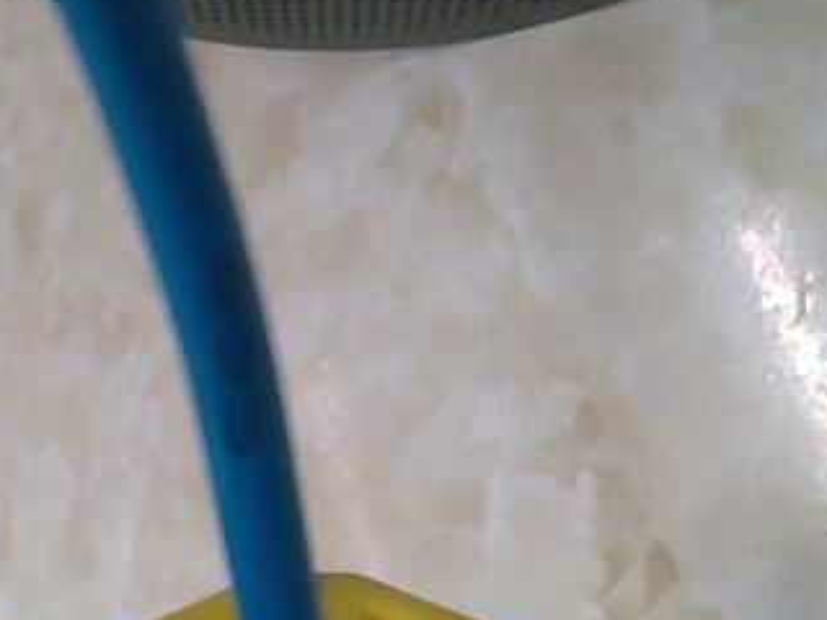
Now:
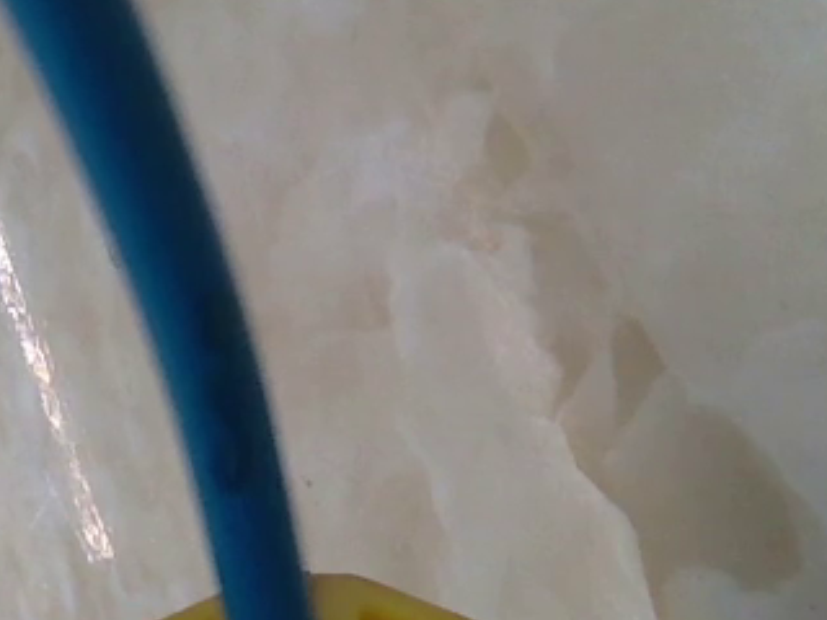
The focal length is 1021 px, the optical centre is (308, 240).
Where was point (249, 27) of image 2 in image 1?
[406, 303]
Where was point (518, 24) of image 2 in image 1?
[609, 346]
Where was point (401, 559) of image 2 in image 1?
out of view
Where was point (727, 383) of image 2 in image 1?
[720, 591]
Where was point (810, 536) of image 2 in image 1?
out of view
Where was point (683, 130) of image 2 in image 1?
[709, 431]
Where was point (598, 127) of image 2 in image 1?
[654, 420]
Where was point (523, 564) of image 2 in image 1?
out of view
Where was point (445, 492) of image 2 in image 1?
out of view
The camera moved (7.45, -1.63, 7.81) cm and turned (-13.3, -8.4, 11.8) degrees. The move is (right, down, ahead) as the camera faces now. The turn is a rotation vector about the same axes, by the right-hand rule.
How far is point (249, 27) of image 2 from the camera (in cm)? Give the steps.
Match in image 1: (406, 303)
Lens distortion: small
Corrected for the turn = (406, 303) rotated by (13.3, 8.4, -11.8) degrees = (549, 26)
Disparity in x = 549 - 249 = 300 px
Pixels from centre = 549 - 308 = 241 px
Depth = (focal length · move right - pixels from centre · move ahead) / disparity = (1021 · 7.45 - 241 · 7.81) / 300 = (7606.45 - 1882.21) / 300 = 5724.24 / 300 = 19.1 cm
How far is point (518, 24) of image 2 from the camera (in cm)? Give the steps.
Match in image 1: (609, 346)
Lens distortion: small
Corrected for the turn = (609, 346) rotated by (13.3, 8.4, -11.8) degrees = (775, 24)
Disparity in x = 775 - 518 = 257 px
Pixels from centre = 775 - 308 = 467 px
Depth = (focal length · move right - pixels from centre · move ahead) / disparity = (1021 · 7.45 - 467 · 7.81) / 257 = (7606.45 - 3647.27) / 257 = 3959.18 / 257 = 15.4 cm
